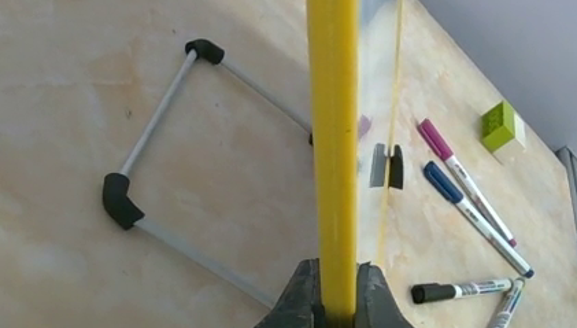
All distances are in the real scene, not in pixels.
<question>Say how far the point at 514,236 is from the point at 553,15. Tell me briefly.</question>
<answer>Close to 15.2 inches.</answer>
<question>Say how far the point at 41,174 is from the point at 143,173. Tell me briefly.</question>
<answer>Close to 1.9 inches.</answer>
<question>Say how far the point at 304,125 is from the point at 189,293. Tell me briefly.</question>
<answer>Close to 6.9 inches.</answer>
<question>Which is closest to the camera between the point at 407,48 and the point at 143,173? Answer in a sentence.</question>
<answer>I'd say the point at 143,173.</answer>
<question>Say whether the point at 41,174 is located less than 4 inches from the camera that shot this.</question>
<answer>Nope</answer>
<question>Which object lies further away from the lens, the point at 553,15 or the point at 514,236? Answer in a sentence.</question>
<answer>The point at 553,15 is further away.</answer>
